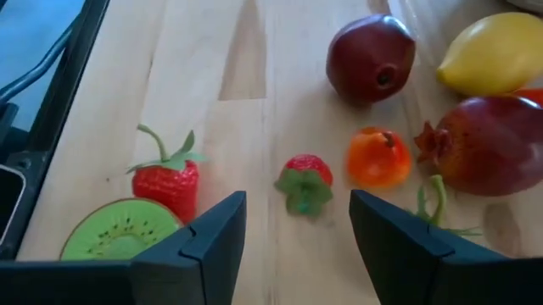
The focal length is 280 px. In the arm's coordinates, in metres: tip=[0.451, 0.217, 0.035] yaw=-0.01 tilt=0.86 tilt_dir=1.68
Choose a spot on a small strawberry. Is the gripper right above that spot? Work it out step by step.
Small strawberry: pixel (303, 180)
Where the gripper would land: (306, 220)
Offset right in the picture: about 0.001 m
Offset up in the picture: about 0.014 m
Picture right, in the arm's axes = (cos(yaw), sin(yaw)) = (cos(-0.01), sin(-0.01)) = (1.000, -0.010)
Picture up, in the arm's axes = (-sin(yaw), cos(yaw)) = (0.010, 1.000)
Move = offset right * picture right + offset up * picture up = 0.001 * (1.000, -0.010) + 0.014 * (0.010, 1.000) = (0.001, 0.014) m
New position = tip + move = (0.451, 0.217) + (0.001, 0.014) = (0.452, 0.231) m
Distance to move = sqrt(0.001^2 + 0.014^2) = 0.014 m
Lined up (within 0.02 m)? 0.014 < 0.02, so yes
